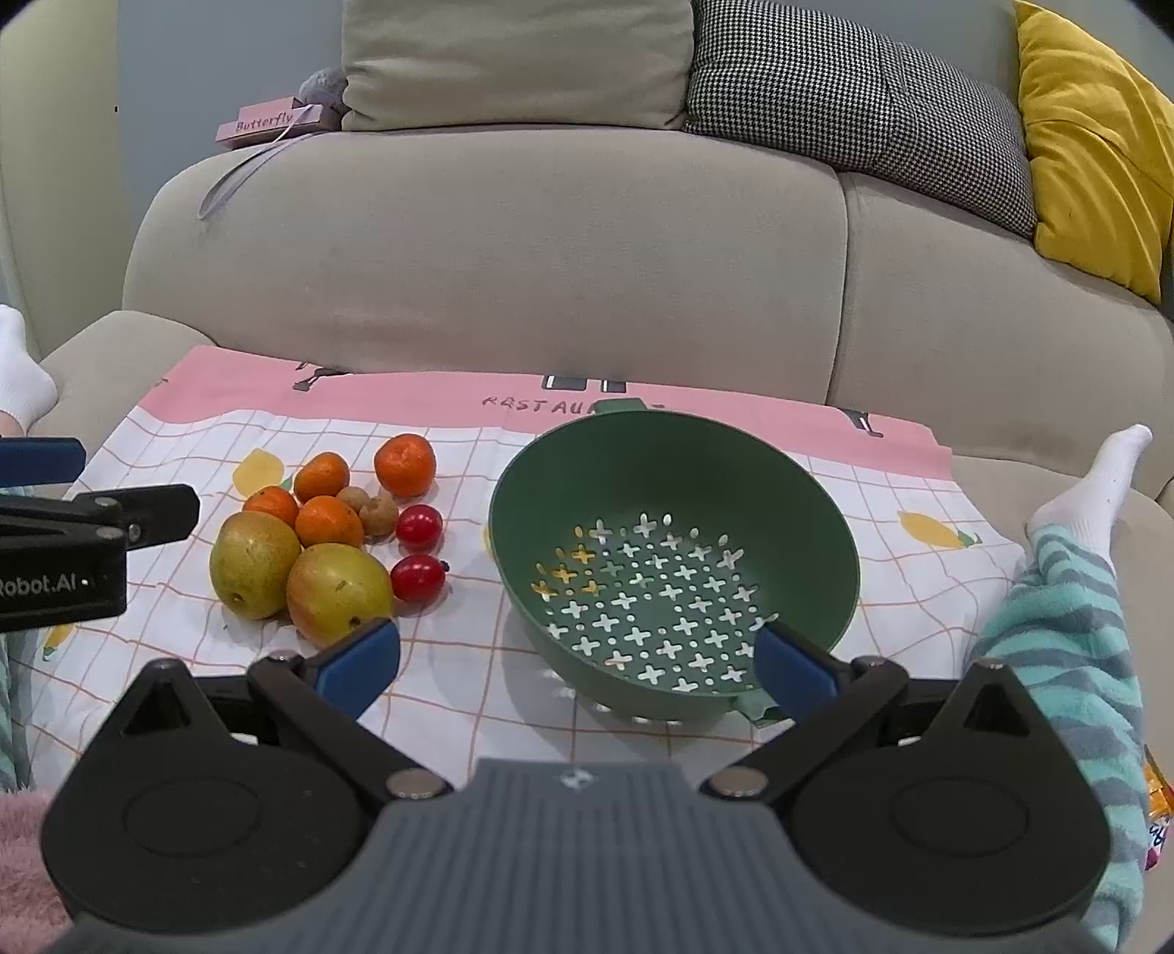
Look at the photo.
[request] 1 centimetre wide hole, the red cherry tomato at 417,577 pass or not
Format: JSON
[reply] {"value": false}
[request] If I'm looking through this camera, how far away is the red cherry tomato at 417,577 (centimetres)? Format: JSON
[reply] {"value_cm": 31}
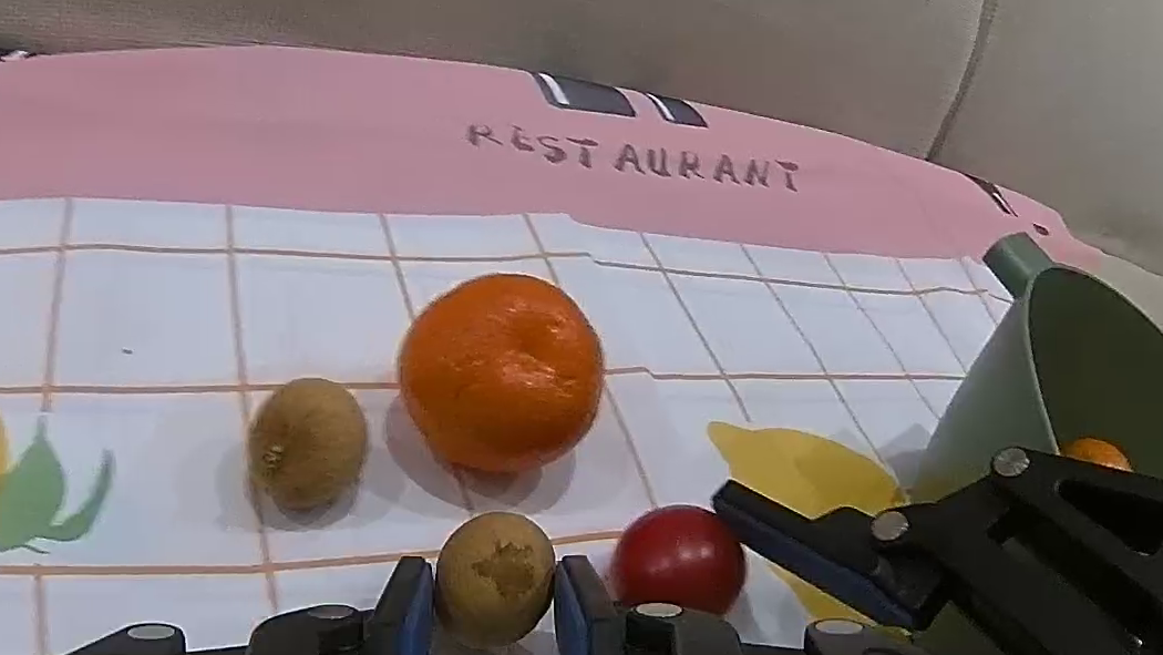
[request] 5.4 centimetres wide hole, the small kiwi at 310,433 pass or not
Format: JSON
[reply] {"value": true}
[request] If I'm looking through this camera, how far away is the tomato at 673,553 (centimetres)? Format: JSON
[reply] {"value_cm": 17}
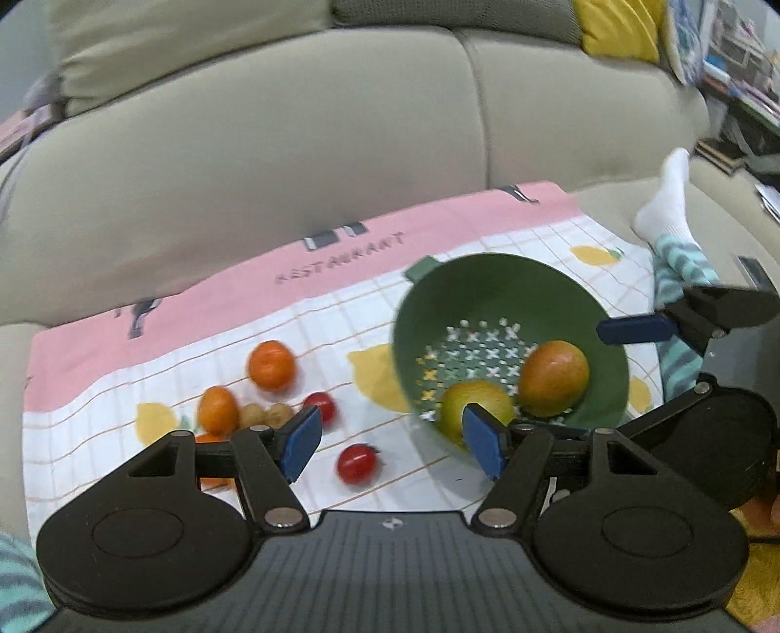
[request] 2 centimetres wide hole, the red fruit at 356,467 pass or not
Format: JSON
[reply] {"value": false}
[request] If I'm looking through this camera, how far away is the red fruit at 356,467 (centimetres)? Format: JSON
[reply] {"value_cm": 26}
